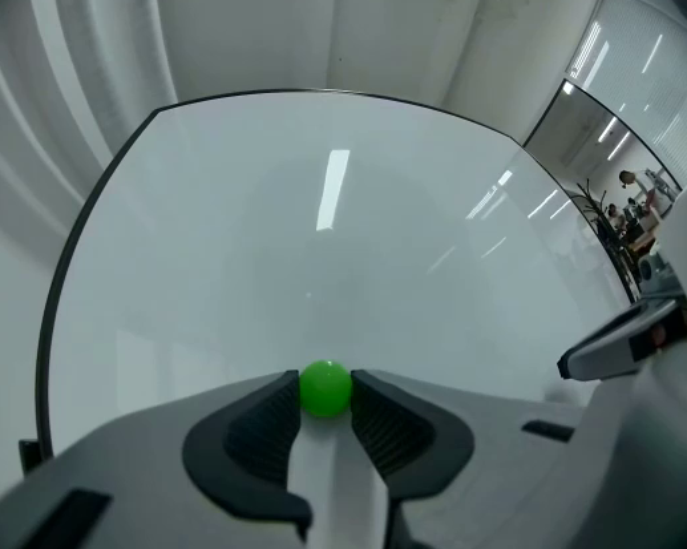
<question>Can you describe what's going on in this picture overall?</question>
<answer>A gripper with black fingertips is holding a small, round green object in front of a large, glossy white board with a dark edge. Ceiling lights reflect off the board, and pale curtain-like folds hang behind it. Part of another grey device and a cluttered area of the room show at the right.</answer>
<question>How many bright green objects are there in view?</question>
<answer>Just one</answer>
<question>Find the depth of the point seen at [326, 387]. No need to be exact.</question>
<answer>About 10 centimeters.</answer>
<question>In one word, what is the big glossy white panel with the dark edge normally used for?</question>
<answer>Writing</answer>
